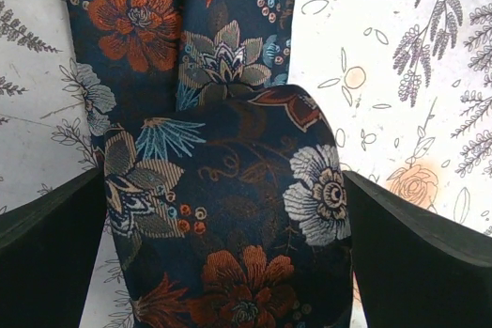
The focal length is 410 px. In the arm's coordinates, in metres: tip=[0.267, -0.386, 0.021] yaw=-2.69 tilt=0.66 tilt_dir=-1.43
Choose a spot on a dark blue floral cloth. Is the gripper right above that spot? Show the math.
Dark blue floral cloth: at (215, 148)
Going straight down, the gripper lands at: (224, 176)
Error right in the picture: about -0.011 m
Error up in the picture: about 0.024 m
Picture right, in the arm's axes = (cos(yaw), sin(yaw)) = (cos(-2.69), sin(-2.69)) = (-0.900, -0.436)
Picture up, in the arm's axes = (-sin(yaw), cos(yaw)) = (0.436, -0.900)
Move = error right * picture right + error up * picture up = -0.011 * (-0.900, -0.436) + 0.024 * (0.436, -0.900) = (0.020, -0.017) m
Goal = tip + move = (0.267, -0.386) + (0.020, -0.017) = (0.287, -0.403) m
Distance to move = sqrt(0.020^2 + (-0.017)^2) = 0.026 m
Lined up (within 0.02 m)? 0.026 >= 0.02, so no
